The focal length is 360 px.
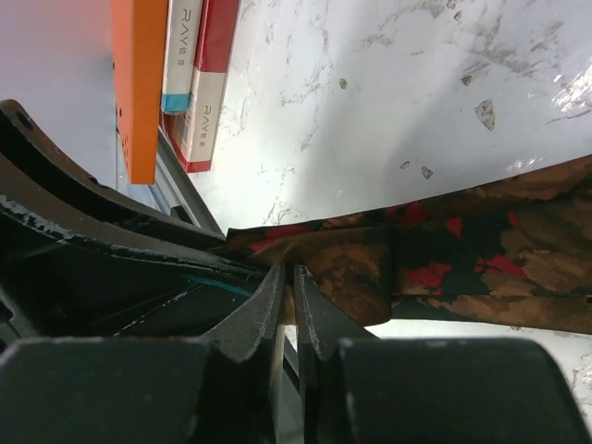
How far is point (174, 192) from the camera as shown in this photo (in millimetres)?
403

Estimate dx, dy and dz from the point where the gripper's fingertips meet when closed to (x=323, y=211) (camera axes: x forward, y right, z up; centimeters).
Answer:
(7.0, 1.9, 2.8)

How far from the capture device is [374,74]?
168 mm

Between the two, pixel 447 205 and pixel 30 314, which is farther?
pixel 447 205

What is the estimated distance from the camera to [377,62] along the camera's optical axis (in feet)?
0.541

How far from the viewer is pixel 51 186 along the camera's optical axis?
13.4 cm

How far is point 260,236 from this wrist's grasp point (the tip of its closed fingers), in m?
0.020

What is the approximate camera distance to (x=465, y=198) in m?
0.141

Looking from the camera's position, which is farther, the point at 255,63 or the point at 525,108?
the point at 255,63

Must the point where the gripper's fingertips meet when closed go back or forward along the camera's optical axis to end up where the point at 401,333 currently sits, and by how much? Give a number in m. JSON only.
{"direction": "forward", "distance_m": 0.044}

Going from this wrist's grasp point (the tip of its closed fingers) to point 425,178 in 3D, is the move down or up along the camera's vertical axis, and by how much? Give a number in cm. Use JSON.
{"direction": "up", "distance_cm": 4.1}

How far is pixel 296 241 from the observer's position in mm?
147

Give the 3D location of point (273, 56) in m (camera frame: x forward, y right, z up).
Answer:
(0.221, -0.013, 0.102)

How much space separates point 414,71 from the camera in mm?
152

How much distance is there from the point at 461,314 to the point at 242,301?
0.095 metres

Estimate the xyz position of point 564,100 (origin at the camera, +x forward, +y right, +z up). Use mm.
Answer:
(115, 87, 39)

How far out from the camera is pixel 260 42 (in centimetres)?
22.7

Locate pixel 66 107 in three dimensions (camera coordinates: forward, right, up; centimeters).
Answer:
(47.2, -30.1, 15.2)

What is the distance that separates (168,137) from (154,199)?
5.59 inches

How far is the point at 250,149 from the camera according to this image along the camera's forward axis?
0.266 meters

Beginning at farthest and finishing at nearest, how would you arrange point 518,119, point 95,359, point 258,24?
1. point 258,24
2. point 518,119
3. point 95,359

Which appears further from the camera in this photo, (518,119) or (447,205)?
(447,205)

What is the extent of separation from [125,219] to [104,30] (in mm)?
396

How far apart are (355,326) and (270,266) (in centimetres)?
6.6

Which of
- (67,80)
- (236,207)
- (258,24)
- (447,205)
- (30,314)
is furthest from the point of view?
(67,80)

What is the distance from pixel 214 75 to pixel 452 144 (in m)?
0.185

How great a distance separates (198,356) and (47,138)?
0.142 m
